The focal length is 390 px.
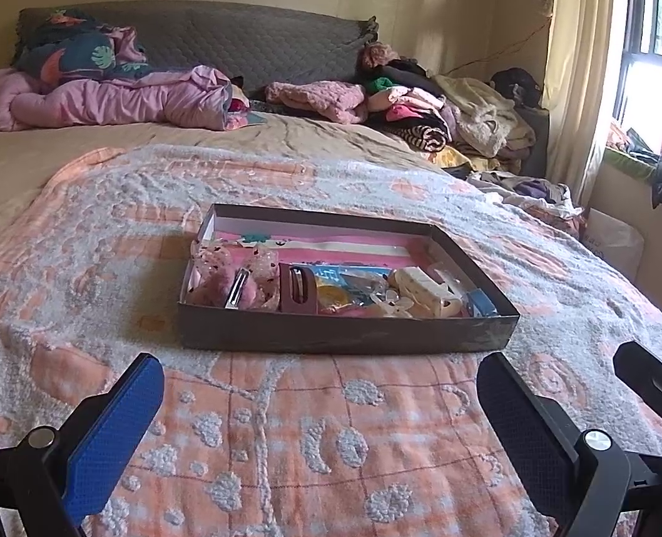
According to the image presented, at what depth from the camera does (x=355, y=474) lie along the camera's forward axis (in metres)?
0.211

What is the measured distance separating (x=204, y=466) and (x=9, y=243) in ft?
1.256

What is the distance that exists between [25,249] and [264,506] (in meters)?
0.387

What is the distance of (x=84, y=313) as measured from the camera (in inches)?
11.19

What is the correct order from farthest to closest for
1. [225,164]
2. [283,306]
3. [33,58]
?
[33,58] > [225,164] > [283,306]

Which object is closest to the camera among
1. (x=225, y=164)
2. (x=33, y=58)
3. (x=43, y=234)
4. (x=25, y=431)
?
(x=25, y=431)

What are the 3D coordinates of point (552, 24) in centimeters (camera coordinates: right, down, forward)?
(124.7, -133.0, 155.9)

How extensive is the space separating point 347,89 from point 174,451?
1.851 meters

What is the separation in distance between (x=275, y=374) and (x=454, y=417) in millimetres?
138

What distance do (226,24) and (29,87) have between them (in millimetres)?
1147

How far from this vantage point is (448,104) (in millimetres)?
1776

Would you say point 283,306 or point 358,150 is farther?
point 358,150

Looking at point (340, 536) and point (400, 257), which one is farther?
point (400, 257)

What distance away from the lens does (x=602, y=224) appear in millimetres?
1465

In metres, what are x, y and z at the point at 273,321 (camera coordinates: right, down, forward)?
(-0.042, 0.039, 0.280)

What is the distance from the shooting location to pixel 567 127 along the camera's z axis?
1.594 m

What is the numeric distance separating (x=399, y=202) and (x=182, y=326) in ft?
1.799

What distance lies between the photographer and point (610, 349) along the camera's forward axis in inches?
14.05

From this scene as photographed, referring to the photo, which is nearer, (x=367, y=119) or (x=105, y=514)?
(x=105, y=514)

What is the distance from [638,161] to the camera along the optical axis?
1354 mm

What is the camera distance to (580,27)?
4.475 feet

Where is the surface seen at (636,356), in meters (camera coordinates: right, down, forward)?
(0.128, 0.038, 0.121)

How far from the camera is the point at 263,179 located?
71.1 centimetres
